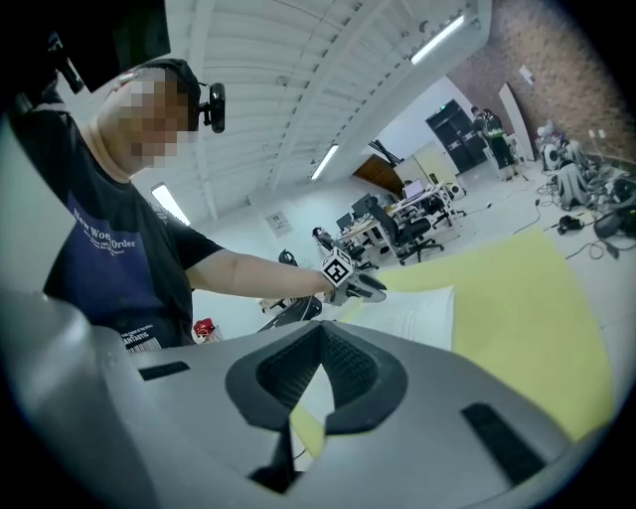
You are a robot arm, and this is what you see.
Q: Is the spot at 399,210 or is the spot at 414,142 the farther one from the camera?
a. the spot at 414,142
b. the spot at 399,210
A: a
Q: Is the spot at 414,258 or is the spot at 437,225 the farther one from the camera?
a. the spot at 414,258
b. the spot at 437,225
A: b
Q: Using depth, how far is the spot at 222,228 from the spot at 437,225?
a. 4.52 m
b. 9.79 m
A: a
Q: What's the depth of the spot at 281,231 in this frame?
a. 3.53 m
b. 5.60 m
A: a
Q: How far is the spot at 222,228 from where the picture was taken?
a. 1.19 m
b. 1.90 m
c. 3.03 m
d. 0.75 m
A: c
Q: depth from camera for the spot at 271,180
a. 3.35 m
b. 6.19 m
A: a
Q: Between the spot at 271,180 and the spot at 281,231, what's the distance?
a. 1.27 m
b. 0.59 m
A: a
